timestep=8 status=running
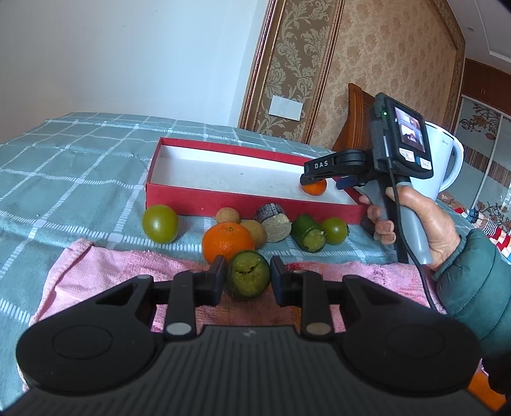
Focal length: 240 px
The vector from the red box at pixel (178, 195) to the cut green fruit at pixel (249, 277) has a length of 137 mm.
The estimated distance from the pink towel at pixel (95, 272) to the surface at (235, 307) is 100 mm.
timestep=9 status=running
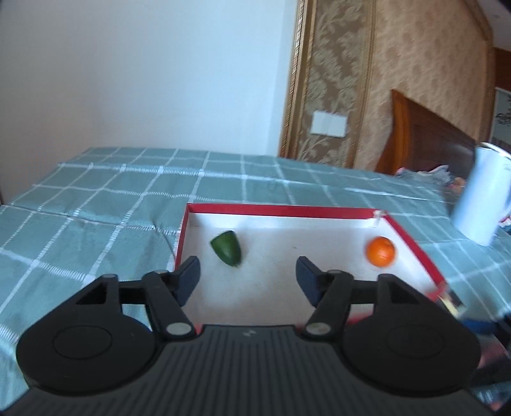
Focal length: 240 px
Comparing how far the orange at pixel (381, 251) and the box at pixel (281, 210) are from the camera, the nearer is the orange.
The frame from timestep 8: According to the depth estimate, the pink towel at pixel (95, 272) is 136 mm from the camera.
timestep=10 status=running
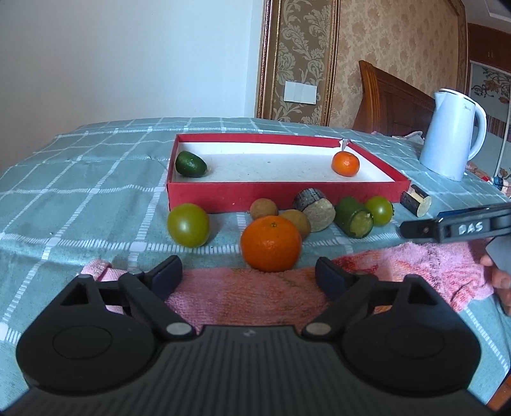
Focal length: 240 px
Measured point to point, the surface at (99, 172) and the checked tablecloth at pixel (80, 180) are 32 mm apart.
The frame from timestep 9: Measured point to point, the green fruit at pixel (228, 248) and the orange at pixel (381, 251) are 199 mm apart.
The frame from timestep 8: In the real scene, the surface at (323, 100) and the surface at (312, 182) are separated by 1011 mm, point to point.
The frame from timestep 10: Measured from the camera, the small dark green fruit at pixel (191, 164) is 282 mm away.
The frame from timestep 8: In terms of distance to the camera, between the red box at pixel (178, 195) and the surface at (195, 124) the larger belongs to the surface at (195, 124).
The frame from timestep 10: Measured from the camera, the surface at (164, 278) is 117 mm away.
